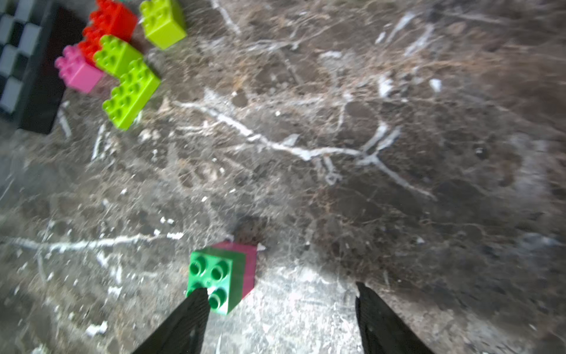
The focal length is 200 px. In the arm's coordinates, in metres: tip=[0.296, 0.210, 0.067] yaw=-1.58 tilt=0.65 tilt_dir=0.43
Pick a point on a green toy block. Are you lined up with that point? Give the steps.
Green toy block: at (220, 275)
Spot straight below the gripper: (304, 264)
Gap right in the picture ≈ -0.045 m
Gap up in the picture ≈ -0.001 m
Picture right, in the arm's axes = (cos(yaw), sin(yaw)) = (cos(-1.58), sin(-1.58)) = (-0.009, -1.000)
Picture up, in the arm's axes = (-sin(yaw), cos(yaw)) = (1.000, -0.009)
Move = gap right × picture right + gap up × picture up = -0.045 × (-0.009, -1.000) + (-0.001) × (1.000, -0.009) = (-0.001, 0.045) m
Goal = tip + move = (0.296, 0.210) + (-0.001, 0.045) = (0.295, 0.255) m
Distance to move = √((-0.001)² + 0.045²) = 0.045 m
Lined up (within 0.02 m)? 0.045 ≥ 0.02, so no
